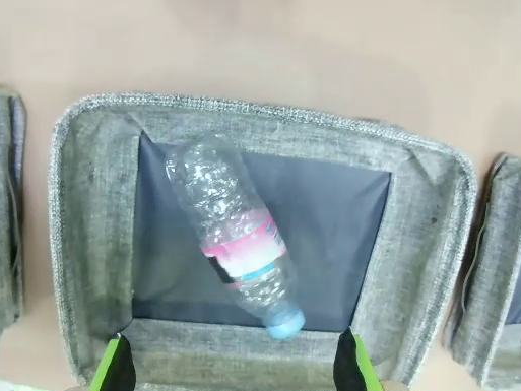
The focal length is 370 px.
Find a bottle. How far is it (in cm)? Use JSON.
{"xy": [242, 243], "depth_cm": 25.1}
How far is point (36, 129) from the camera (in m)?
0.276
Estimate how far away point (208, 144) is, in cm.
25.2
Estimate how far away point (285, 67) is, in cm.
26.0
